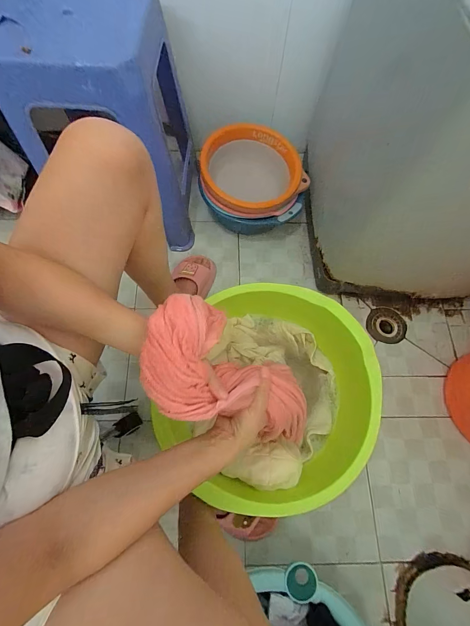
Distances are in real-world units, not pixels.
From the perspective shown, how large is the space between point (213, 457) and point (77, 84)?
0.63 meters

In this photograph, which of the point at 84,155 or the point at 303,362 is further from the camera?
the point at 303,362

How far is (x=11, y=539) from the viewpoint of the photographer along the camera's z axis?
0.24m

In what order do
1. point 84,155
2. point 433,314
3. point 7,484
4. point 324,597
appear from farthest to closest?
1. point 433,314
2. point 324,597
3. point 84,155
4. point 7,484

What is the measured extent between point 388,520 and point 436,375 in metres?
0.36

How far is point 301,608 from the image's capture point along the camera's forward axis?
17.48 inches

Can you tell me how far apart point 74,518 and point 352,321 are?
1.779ft

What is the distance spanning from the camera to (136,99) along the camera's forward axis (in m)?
0.48

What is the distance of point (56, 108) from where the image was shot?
491mm

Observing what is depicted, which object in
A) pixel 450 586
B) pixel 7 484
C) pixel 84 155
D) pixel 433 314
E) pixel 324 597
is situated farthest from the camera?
pixel 433 314

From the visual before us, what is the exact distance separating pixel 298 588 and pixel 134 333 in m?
0.51

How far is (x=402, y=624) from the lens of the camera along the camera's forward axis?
0.52m

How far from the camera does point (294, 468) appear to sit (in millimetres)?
507

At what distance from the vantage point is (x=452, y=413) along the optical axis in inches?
26.07

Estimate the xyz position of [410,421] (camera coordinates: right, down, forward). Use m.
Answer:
(0.424, 0.264, 0.658)

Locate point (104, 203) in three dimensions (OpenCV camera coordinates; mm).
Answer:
(-176, -147, 365)

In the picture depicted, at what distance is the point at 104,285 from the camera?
1.330 ft

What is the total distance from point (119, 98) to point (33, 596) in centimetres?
66.9

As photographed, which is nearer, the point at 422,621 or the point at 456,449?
the point at 422,621

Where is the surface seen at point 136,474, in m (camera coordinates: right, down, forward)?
(-0.120, 0.198, 0.321)

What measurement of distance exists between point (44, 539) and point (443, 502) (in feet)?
2.41

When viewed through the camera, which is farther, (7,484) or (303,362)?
(303,362)

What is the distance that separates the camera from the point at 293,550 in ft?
1.86
